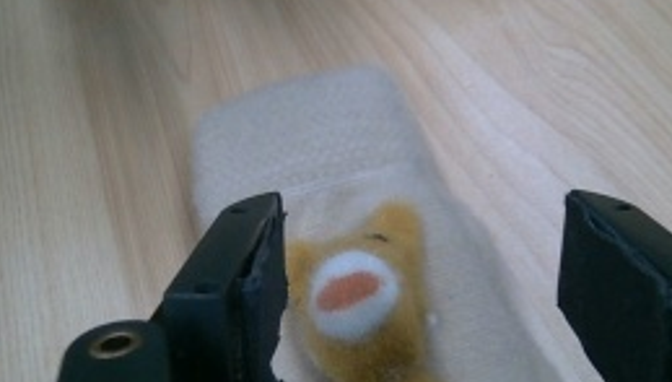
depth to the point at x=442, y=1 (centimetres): 24.9
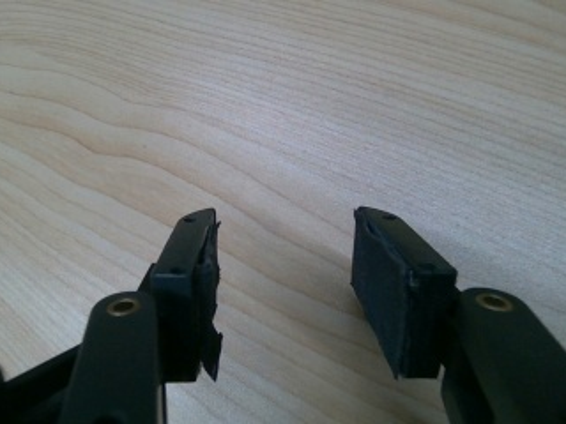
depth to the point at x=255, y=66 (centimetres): 16.0
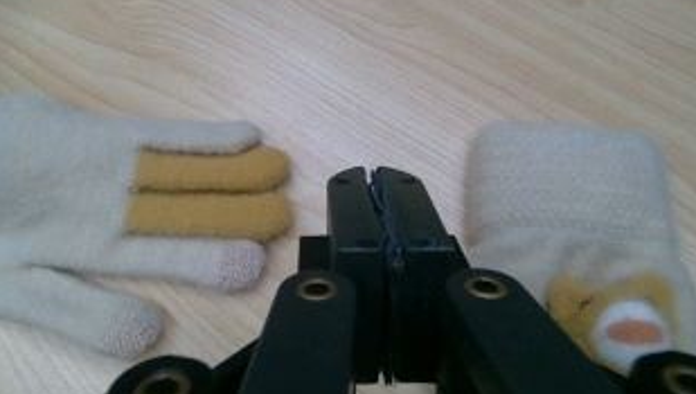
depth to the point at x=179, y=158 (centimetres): 20.2
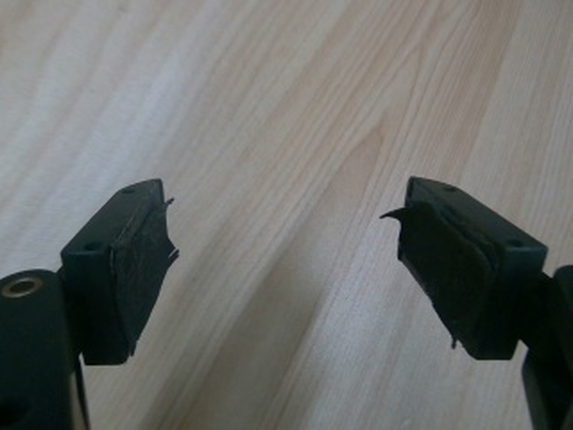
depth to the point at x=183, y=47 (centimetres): 14.9
